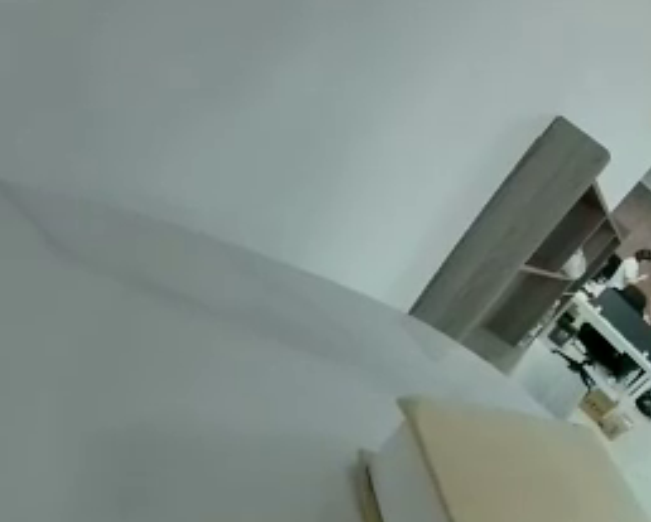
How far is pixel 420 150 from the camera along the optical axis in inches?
21.06

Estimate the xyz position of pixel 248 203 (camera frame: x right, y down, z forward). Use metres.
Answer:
(-0.081, -0.061, 0.442)

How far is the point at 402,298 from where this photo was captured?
0.79 metres

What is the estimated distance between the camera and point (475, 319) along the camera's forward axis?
2.399 feet

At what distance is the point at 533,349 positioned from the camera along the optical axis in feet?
4.31

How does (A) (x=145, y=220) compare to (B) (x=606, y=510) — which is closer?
(B) (x=606, y=510)

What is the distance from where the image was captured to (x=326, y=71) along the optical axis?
39.1 centimetres

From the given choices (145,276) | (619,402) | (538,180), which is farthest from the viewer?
(619,402)

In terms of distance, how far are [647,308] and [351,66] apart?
3832 millimetres

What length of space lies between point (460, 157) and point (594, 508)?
555 millimetres

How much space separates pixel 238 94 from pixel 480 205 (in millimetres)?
516

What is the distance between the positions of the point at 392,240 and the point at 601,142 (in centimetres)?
65.1

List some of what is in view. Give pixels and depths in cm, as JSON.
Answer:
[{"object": "book", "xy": [546, 490], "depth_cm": 12.0}]

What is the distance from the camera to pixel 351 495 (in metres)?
0.14

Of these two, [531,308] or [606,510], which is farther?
[531,308]

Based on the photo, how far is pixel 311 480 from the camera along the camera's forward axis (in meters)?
0.14

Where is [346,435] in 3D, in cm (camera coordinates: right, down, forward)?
(0.6, 8.1, 17.2)

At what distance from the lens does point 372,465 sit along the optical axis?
152 mm
